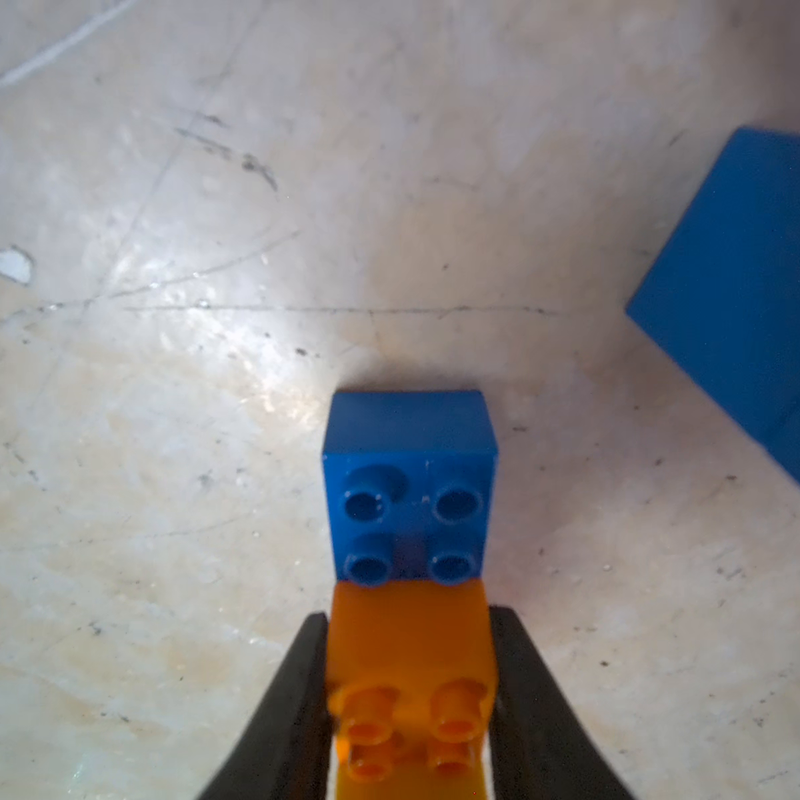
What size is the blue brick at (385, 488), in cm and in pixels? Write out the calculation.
Actual span ≈ 3.1 cm
Edges: (325, 489), (492, 488)
Span in pixels = √((492 − 325)² + (489 − 488)²) = 167 px
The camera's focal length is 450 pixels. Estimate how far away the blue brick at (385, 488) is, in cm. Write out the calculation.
Depth = focal length × actual span / span in pixels = 450 × 3.1 / 167 = 8.4 cm
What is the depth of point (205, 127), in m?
0.070
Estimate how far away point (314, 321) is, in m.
0.086
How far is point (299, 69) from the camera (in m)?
0.066
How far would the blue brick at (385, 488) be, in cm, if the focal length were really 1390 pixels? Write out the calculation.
Depth = focal length × actual span / span in pixels = 1390 × 3.1 / 167 = 25.8 cm
